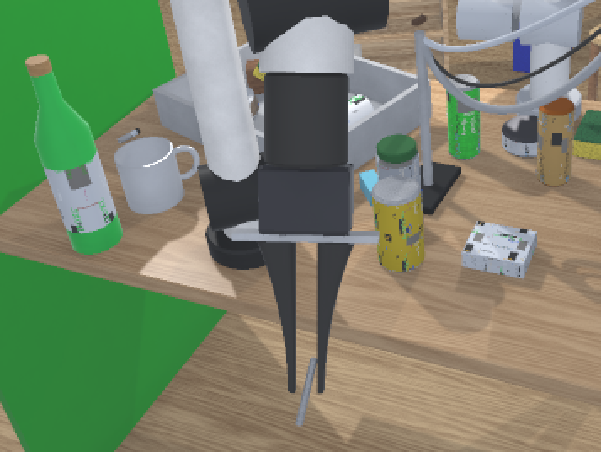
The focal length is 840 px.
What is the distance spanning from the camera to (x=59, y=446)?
6.012 ft

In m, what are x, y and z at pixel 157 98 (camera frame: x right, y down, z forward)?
(-0.257, -0.230, 1.545)

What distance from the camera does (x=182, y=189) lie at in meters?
1.384

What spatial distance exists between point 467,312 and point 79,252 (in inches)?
23.17

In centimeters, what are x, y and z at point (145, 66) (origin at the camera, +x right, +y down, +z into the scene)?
(-33.0, -34.1, 183.0)

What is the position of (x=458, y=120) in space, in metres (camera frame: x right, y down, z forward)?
(0.251, -0.167, 1.318)

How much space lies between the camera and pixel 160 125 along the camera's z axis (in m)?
1.587

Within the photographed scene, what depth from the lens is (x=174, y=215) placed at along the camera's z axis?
1349mm

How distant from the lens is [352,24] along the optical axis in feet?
2.049

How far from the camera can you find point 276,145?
637mm

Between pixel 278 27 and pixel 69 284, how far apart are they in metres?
1.260

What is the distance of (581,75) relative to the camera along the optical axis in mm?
1053

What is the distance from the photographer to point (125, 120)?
1620mm

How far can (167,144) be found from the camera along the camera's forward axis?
136.7cm

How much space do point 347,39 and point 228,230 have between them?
2.029ft
